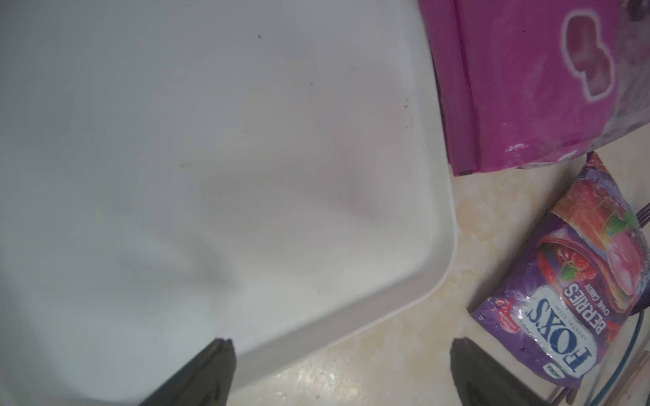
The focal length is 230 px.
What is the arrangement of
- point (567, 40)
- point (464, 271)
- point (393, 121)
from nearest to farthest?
point (567, 40), point (393, 121), point (464, 271)

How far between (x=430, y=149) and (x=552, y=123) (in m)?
0.056

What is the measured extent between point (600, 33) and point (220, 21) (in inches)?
6.39

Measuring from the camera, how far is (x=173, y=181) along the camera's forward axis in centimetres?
10.9

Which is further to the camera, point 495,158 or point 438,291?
point 438,291

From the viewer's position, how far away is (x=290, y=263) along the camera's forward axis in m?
0.127

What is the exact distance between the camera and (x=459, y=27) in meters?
0.101

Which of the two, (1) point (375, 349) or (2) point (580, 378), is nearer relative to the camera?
(1) point (375, 349)

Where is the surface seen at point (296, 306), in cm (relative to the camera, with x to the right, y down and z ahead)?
(-1.6, 5.4, 12.9)

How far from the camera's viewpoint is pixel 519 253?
0.582 feet

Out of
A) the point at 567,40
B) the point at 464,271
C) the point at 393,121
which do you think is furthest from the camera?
the point at 464,271

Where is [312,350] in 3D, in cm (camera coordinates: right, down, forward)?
(-0.7, 8.1, 13.4)

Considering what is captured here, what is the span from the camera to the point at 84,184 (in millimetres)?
100

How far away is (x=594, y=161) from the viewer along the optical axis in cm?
18.1

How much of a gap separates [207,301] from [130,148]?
0.074 meters

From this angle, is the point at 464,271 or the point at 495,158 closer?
the point at 495,158

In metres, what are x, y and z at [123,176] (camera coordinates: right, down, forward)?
(-0.087, -0.011, 0.103)

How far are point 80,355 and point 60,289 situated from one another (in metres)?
0.029

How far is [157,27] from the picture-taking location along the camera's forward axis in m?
0.103

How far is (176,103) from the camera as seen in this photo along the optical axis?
0.107 m

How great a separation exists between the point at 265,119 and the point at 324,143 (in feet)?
0.106

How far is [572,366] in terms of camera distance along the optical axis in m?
0.165

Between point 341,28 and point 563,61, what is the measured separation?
101 millimetres
